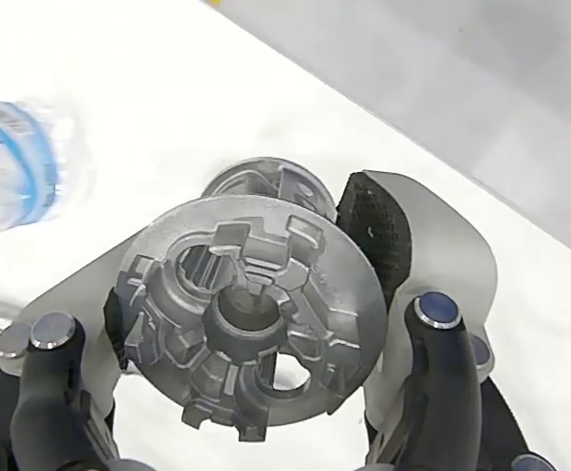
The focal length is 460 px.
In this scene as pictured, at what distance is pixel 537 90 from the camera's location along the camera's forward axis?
0.702m

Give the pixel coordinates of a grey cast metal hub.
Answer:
(247, 318)

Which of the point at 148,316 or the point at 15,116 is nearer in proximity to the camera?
the point at 148,316

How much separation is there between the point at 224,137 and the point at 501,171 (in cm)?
67.5

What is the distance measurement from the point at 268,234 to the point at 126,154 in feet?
0.512

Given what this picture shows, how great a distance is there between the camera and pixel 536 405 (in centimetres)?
20.0

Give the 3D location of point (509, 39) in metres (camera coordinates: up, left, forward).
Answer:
(0.306, -0.348, 0.692)

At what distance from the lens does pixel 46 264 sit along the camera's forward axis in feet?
0.869

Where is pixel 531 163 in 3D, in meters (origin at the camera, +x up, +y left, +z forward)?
(0.114, -0.396, 0.738)

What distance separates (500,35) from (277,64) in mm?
657

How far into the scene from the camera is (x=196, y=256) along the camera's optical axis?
0.326 ft

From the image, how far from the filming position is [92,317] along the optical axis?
9.5 centimetres

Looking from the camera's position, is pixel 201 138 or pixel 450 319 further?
pixel 201 138

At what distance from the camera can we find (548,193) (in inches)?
29.33

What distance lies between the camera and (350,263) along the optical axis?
0.095 metres

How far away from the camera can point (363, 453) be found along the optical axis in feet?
0.774

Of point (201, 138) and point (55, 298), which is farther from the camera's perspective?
point (201, 138)

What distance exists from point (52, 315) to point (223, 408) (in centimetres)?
4.0
